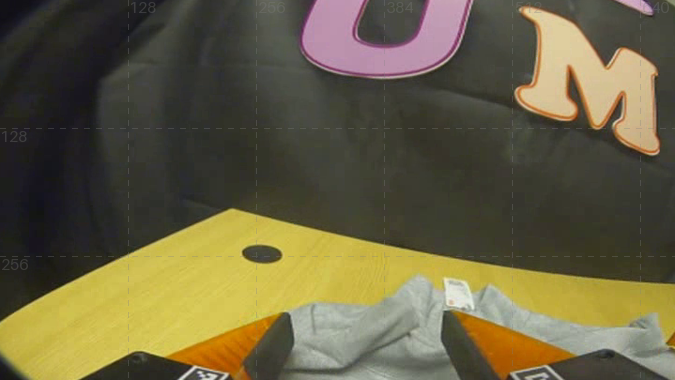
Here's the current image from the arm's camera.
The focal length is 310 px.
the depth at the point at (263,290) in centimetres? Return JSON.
{"value_cm": 29.9}
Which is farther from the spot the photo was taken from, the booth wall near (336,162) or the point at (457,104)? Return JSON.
{"value": "booth wall near (336,162)"}
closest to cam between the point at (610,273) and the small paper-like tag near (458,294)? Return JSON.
{"value": "small paper-like tag near (458,294)"}
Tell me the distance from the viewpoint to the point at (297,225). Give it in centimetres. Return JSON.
{"value_cm": 51.5}
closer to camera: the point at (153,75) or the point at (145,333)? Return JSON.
{"value": "point at (145,333)"}
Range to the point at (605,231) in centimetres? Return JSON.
{"value_cm": 40.1}
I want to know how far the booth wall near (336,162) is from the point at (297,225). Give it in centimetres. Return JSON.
{"value_cm": 14.3}
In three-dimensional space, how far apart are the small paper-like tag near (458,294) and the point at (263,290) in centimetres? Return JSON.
{"value_cm": 23.4}
